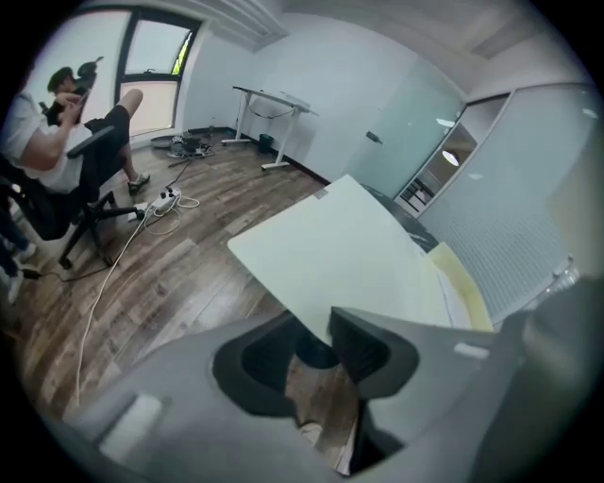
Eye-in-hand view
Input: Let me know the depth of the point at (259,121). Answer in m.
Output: Around 2.034 metres.
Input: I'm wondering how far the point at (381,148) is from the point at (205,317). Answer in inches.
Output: Around 95.2 inches.
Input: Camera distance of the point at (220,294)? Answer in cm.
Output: Around 67.3 centimetres.
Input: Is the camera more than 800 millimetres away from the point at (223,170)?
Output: Yes.
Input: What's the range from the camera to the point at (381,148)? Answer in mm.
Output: Around 1591 millimetres.
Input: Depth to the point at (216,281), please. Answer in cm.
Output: Around 70.7 centimetres.
